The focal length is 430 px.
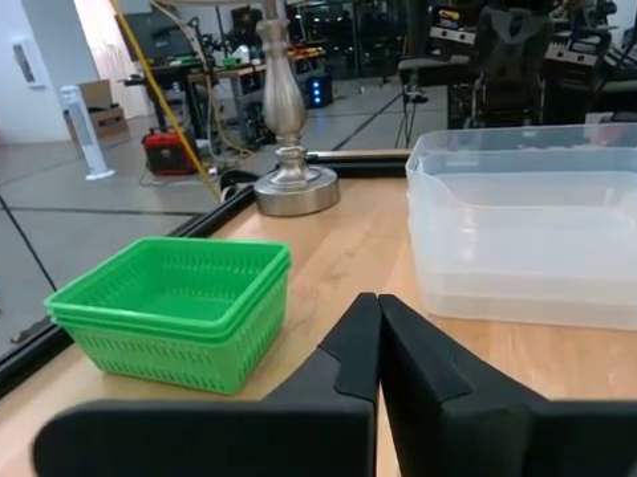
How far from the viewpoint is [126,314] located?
0.296m

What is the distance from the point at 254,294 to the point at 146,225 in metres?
3.084

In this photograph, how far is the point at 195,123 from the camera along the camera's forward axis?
4.849 m

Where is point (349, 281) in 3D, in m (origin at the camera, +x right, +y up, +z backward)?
(0.032, -0.043, -0.432)

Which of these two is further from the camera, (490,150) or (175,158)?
(175,158)

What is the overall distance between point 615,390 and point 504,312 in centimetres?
9.4

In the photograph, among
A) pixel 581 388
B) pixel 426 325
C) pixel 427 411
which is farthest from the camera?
pixel 581 388

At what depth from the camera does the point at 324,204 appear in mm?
621

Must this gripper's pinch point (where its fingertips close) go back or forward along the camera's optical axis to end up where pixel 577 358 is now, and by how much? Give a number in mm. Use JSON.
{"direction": "forward", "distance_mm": 186}

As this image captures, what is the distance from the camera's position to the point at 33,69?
16.029 ft

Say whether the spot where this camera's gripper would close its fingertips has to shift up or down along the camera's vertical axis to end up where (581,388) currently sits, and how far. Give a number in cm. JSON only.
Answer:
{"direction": "down", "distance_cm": 7.8}

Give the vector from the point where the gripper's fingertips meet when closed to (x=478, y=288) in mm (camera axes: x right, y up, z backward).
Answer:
(116, -20, -234)

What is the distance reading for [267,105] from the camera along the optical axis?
599 mm

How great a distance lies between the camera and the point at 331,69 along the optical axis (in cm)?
528.7

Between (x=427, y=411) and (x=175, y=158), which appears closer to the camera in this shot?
(x=427, y=411)

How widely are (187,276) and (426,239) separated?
0.715 ft

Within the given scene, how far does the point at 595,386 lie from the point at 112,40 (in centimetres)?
596.0

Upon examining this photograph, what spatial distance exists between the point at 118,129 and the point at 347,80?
2798mm

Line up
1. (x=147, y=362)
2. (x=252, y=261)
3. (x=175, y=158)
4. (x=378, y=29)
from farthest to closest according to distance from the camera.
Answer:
(x=378, y=29) > (x=175, y=158) > (x=252, y=261) > (x=147, y=362)

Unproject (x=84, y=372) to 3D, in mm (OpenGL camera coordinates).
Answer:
(-190, -109, -352)

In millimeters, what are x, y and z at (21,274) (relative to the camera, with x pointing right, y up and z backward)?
(-1800, -222, -2651)

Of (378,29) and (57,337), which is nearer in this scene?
(57,337)

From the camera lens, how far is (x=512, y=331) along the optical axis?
0.330 meters

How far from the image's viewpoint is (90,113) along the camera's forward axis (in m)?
4.761

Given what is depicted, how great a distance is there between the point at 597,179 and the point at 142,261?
1.385 feet

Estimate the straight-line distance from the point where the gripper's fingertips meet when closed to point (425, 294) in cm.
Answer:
26.8

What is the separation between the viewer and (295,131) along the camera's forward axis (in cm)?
61.4
